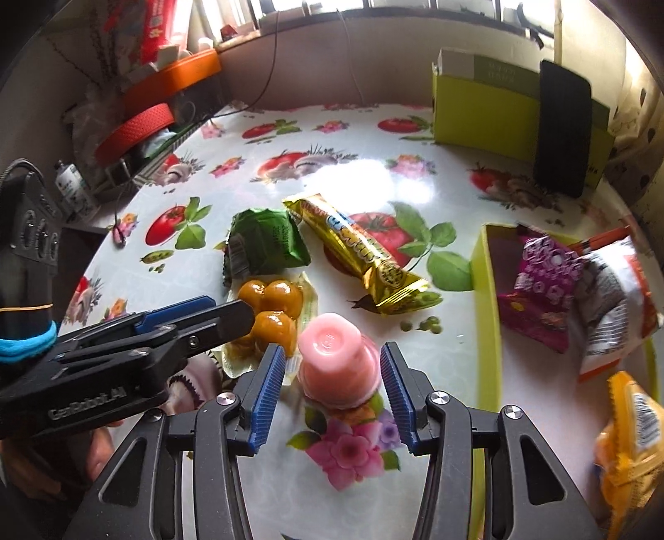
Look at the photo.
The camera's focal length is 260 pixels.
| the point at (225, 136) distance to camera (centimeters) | 40.0 |
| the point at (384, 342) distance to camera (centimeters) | 14.3 |
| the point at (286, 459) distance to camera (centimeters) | 11.1 |
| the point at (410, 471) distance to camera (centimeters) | 9.8 |
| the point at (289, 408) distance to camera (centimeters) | 12.8 |
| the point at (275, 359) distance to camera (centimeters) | 10.3 |
